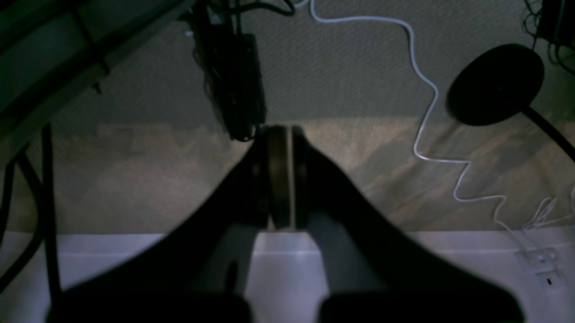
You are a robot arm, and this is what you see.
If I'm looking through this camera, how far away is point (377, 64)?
Around 519 mm.

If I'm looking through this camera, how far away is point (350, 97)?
Around 570 mm.

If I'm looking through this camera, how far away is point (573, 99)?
Around 605 mm.

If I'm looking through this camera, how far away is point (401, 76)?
Around 539 mm.

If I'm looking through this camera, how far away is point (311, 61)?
Around 512 mm.

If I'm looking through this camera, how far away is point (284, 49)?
Around 493 mm.

